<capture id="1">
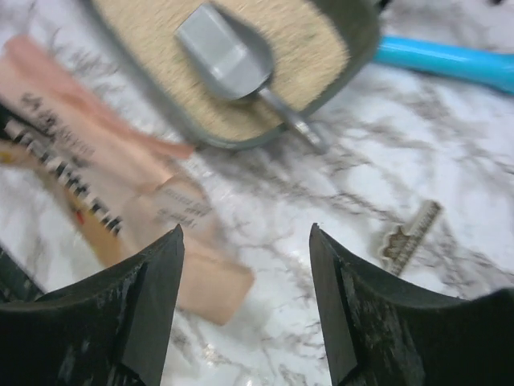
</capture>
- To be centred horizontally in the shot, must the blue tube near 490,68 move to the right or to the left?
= left
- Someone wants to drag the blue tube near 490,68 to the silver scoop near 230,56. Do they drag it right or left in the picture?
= left
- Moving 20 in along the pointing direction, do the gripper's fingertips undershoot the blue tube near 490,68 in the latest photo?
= no
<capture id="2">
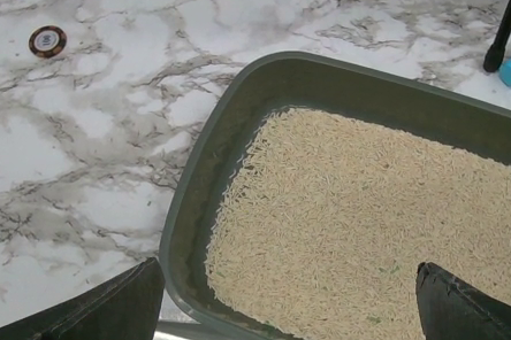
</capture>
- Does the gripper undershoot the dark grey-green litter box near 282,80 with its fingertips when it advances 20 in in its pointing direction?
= no
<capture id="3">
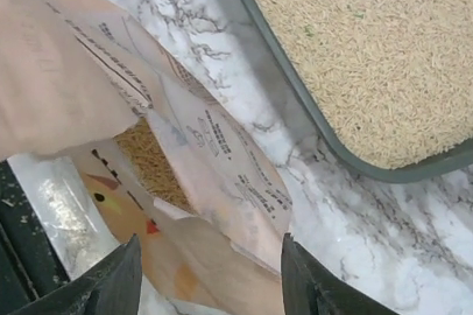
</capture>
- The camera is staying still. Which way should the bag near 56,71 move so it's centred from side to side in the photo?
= right
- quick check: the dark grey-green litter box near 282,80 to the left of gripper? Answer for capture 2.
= yes
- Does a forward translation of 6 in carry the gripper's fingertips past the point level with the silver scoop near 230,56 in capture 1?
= no
